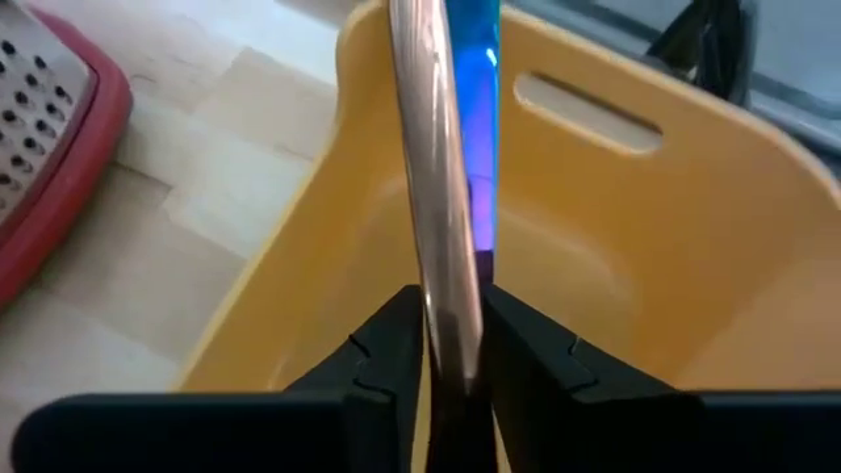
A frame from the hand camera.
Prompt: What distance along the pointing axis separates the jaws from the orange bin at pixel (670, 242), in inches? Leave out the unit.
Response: 1.7

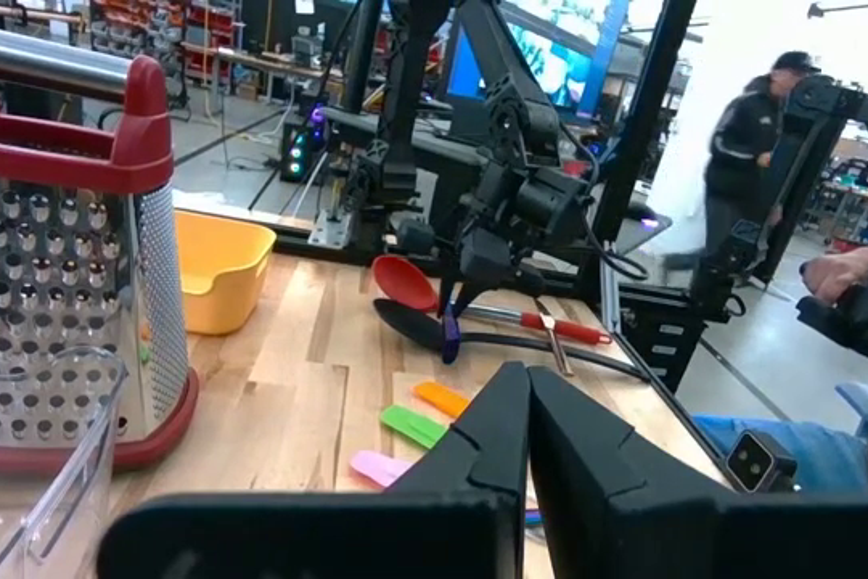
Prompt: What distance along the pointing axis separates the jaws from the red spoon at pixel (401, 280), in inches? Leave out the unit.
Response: 16.4

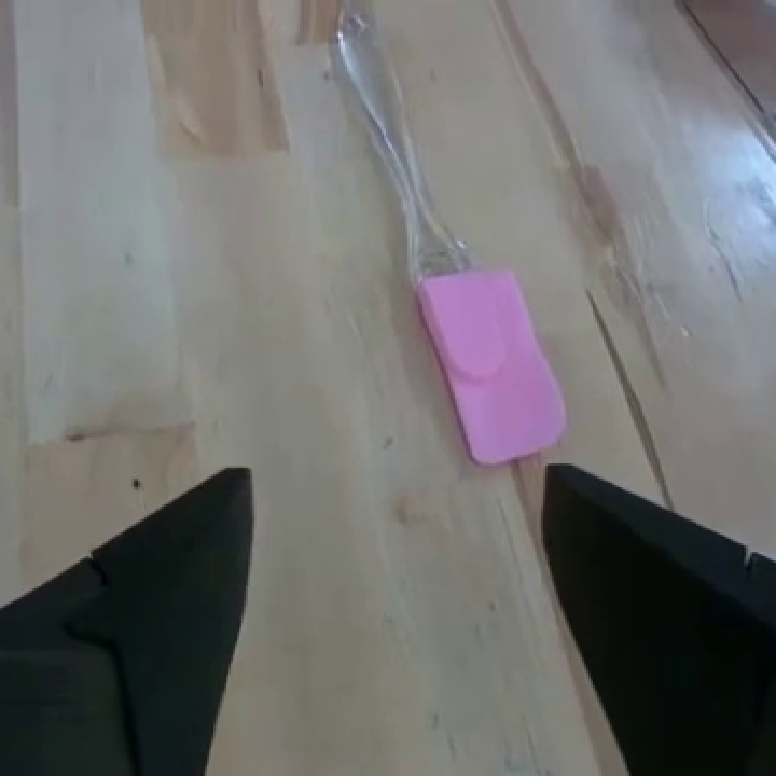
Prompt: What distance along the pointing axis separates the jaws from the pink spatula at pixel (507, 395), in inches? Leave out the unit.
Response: 3.9

